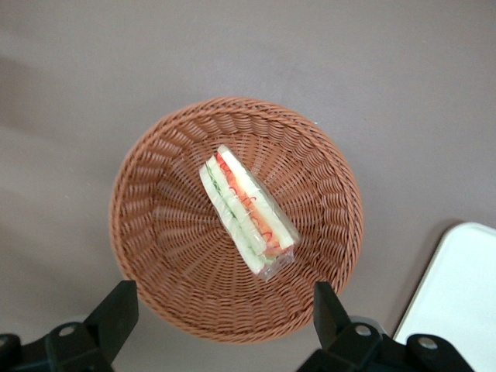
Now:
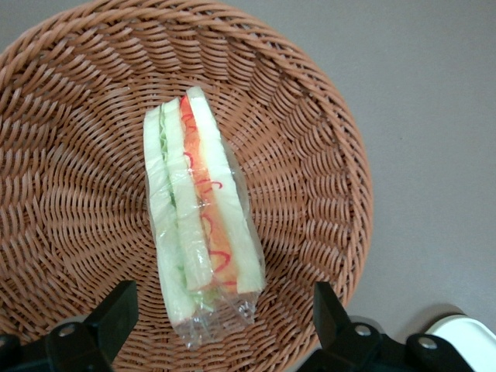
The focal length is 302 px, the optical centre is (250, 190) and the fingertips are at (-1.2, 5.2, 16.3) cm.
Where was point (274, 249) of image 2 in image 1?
[306, 223]
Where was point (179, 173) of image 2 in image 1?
[231, 199]
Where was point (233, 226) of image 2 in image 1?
[268, 217]
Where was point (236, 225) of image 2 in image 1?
[269, 216]
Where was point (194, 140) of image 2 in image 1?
[232, 178]
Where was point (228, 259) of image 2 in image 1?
[271, 234]
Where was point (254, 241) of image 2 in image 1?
[282, 221]
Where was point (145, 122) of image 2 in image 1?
[201, 176]
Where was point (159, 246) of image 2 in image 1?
[235, 240]
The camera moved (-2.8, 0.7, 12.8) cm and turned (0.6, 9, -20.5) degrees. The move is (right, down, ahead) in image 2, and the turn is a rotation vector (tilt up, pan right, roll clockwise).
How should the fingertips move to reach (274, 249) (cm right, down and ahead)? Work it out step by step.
Same point in image 1: (306, 223)
Lens distortion: small
Without the rotation = (306, 223) rotated by (-0.6, -9, 20.5) degrees = (244, 235)
Parallax in x = 244 − 274 = -30 px
Pixels from centre = 244 − 250 = -6 px
Depth = (focal length × move right − pixels from centre × move ahead) ÷ parallax = (302 × (-2.8) − (-6) × 12.8) ÷ (-30) = (-845.6 − (-76.8)) ÷ (-30) = -768.8 ÷ (-30) = 25.6 cm
Right of the camera = (x − centre x) × depth ÷ focal length = (274 − 250) × 25.6 ÷ 302 = 2.0 cm
Down from the camera = (y − centre y) × depth ÷ focal length = (249 − 190) × 25.6 ÷ 302 = 5.0 cm
Offset = (right, down, depth) − fingertips = (2.0, 5.0, 25.6) − (-1.2, 5.2, 16.3) = (3.2, -0.2, 9.3) cm
Would closing now pinch that exact spot? no
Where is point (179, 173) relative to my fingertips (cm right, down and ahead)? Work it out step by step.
Same point in image 1: (231, 199)
Lens distortion: small, but the point shifts too little to triangulate reliably
Estimated depth ≈ 17.1 cm
Right of the camera = (x − centre x) × depth ÷ focal length = (179 − 250) × 17.1 ÷ 302 = -4.0 cm
Down from the camera = (y − centre y) × depth ÷ focal length = (173 − 190) × 17.1 ÷ 302 = -1.0 cm
Offset = (right, down, depth) − fingertips = (-4.0, -1.0, 17.1) − (-1.2, 5.2, 16.3) = (-2.8, -6.2, 0.8) cm
Would closing now pinch that exact spot? no
